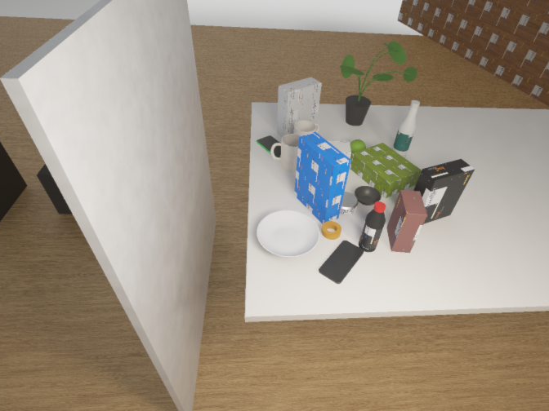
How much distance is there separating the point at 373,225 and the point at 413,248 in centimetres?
19.0

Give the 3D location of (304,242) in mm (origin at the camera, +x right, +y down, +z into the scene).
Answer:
(89, 109, 1007)

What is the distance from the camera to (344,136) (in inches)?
56.84

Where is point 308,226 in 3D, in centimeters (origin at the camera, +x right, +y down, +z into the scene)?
(10.4, 6.3, 103.8)

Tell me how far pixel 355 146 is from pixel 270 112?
474 mm

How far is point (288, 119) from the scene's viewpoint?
1344 millimetres

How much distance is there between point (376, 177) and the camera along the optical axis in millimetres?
1167

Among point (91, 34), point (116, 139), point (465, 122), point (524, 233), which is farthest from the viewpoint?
point (465, 122)

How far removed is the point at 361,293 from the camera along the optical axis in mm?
891

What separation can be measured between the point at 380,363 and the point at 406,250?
0.833 metres

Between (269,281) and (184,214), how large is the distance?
51.8cm

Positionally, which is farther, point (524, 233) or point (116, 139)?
point (524, 233)

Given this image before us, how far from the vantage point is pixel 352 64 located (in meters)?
1.353

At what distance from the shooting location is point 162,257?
3.302ft

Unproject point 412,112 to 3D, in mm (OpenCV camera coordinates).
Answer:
(498, -336, 1206)

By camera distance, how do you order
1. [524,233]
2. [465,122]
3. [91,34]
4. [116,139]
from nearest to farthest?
[91,34], [116,139], [524,233], [465,122]

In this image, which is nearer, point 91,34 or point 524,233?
point 91,34

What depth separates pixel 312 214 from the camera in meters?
1.099

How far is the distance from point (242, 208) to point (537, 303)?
66.60 inches

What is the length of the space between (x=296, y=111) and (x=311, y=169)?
0.426 m

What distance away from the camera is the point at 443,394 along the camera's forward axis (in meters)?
1.463

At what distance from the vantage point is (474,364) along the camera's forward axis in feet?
5.108
